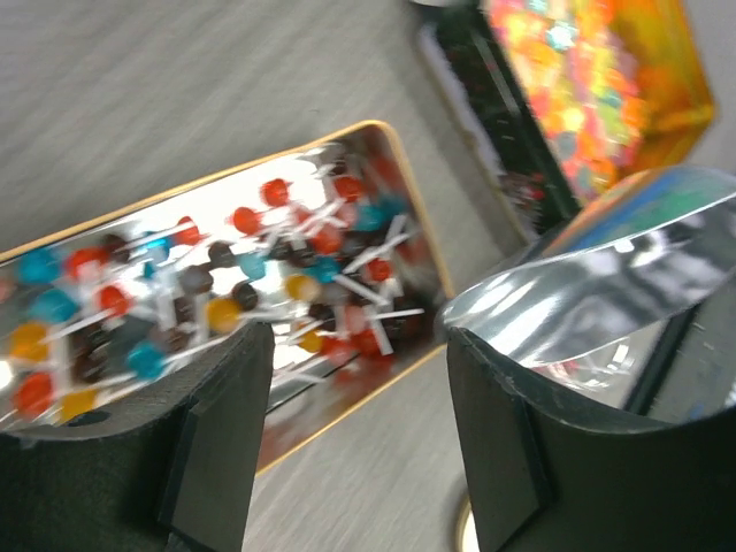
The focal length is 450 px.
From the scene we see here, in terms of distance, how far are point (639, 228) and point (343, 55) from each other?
0.566 feet

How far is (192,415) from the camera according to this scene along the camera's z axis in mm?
81

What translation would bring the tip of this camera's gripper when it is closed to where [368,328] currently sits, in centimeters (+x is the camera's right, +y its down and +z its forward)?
(0.3, 0.8, 9.3)

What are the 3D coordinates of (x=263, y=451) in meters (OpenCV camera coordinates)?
(-0.046, 0.075, 0.195)

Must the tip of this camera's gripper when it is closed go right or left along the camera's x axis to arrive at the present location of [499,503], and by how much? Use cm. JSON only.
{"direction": "right", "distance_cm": 3.1}

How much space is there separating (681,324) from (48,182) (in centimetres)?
50.7

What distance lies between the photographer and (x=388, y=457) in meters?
0.270

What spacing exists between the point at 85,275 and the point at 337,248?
0.370ft

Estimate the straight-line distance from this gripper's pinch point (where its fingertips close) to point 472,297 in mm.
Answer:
44

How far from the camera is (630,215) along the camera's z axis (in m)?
0.164

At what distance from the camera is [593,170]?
0.322 metres

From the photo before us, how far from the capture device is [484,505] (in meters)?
0.104

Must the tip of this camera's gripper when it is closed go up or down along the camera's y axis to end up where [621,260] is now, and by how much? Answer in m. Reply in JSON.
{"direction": "up", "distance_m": 0.025}

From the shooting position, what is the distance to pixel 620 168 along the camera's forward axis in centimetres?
33.9

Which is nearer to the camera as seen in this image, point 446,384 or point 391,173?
point 391,173

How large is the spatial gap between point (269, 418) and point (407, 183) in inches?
5.21

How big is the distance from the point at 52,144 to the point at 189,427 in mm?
165

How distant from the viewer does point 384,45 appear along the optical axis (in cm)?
25.4

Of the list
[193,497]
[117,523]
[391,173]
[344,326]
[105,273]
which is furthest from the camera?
[344,326]

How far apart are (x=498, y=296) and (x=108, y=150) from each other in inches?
6.82

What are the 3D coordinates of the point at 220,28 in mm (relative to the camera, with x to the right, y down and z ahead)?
(-71, -119, 212)

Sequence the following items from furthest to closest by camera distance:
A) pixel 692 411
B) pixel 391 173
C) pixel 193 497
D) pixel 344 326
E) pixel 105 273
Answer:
pixel 692 411 > pixel 344 326 > pixel 391 173 > pixel 105 273 > pixel 193 497

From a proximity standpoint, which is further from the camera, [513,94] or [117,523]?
[513,94]

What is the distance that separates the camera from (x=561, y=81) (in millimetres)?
303

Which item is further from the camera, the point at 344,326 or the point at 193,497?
the point at 344,326

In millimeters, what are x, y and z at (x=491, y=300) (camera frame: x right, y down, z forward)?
(44, 8, 163)

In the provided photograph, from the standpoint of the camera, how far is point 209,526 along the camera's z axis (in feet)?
0.296
